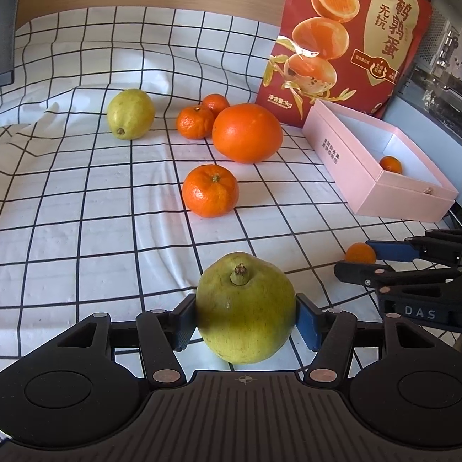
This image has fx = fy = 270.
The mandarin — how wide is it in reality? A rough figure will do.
Best guess: 48 mm.
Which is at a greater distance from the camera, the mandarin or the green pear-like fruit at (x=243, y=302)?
Farther: the mandarin
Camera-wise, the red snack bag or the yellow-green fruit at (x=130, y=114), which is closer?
The yellow-green fruit is closer.
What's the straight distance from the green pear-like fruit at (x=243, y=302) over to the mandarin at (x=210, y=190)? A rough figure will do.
I get 119 mm.
